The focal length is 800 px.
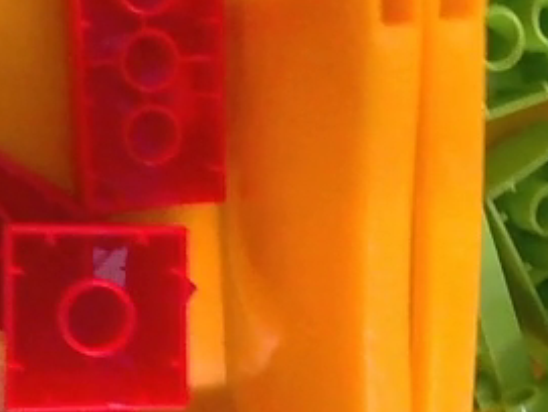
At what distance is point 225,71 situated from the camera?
0.170m

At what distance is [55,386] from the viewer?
5.94 inches

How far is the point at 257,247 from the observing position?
0.175 metres

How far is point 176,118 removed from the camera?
167 mm

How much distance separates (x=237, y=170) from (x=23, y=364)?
0.065 meters

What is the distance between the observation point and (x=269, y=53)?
15.7 cm

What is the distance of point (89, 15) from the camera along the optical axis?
159 millimetres

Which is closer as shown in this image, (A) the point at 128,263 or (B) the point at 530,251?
(A) the point at 128,263

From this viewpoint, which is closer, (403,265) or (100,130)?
(403,265)

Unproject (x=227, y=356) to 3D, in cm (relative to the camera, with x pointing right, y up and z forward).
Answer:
(-1.2, -3.9, 20.6)

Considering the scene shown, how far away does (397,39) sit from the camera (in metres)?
0.126

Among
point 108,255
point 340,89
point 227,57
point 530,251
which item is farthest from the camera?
point 530,251

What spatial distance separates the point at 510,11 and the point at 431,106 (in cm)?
6.2

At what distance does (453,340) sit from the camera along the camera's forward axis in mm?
140

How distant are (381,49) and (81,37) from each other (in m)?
0.064

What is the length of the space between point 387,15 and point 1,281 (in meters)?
0.089

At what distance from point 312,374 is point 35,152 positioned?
8.1 centimetres

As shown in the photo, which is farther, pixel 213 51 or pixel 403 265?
pixel 213 51

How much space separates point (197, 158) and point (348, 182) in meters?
0.049

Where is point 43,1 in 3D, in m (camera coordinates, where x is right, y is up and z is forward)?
(-0.052, 0.046, 0.175)

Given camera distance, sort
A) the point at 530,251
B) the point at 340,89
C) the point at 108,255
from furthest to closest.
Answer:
the point at 530,251
the point at 108,255
the point at 340,89

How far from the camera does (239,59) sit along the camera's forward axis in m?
0.173

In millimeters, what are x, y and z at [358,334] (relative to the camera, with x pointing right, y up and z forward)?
(14, -22, 137)
